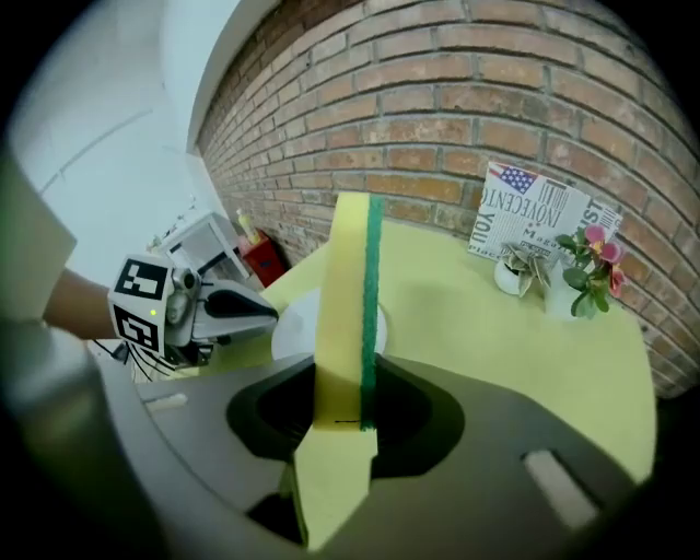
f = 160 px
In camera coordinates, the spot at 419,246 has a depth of 32.6 centimetres.
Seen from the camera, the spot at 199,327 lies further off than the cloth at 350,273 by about 4.3 centimetres.
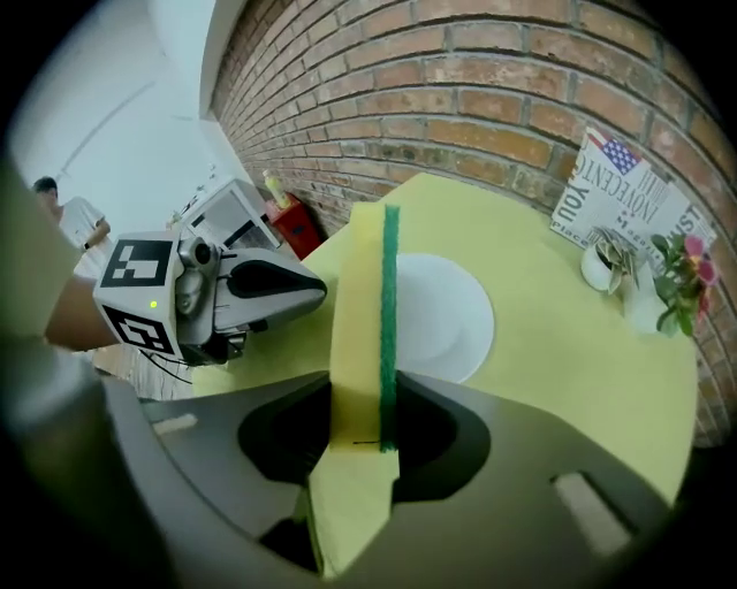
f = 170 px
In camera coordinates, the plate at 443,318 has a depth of 16.9 centimetres.
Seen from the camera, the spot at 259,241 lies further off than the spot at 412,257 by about 156.2 centimetres.
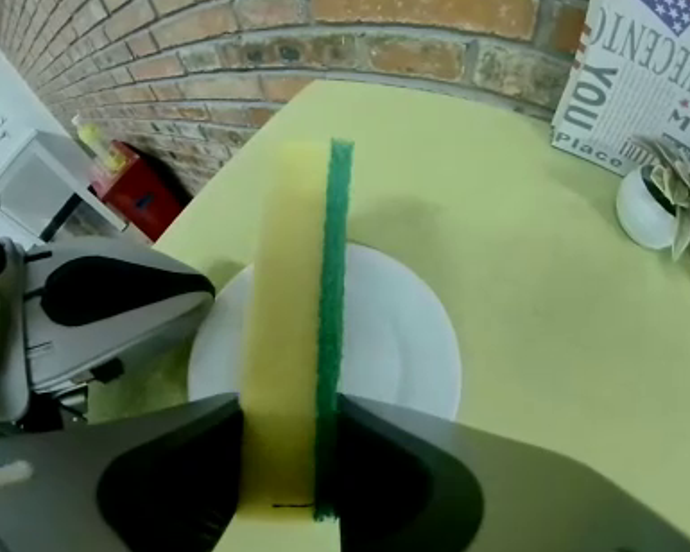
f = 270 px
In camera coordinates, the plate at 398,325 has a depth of 15.3 centimetres.
